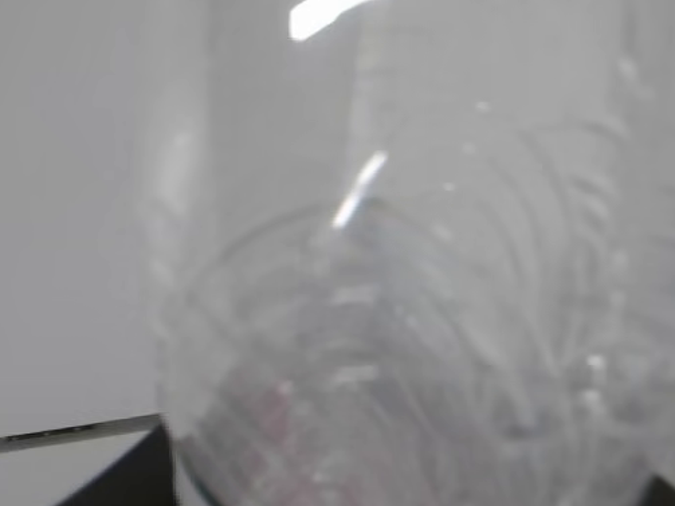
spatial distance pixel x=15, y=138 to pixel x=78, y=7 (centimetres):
7.6
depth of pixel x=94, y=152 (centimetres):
34.8
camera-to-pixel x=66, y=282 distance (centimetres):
34.1
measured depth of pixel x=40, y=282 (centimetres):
33.8
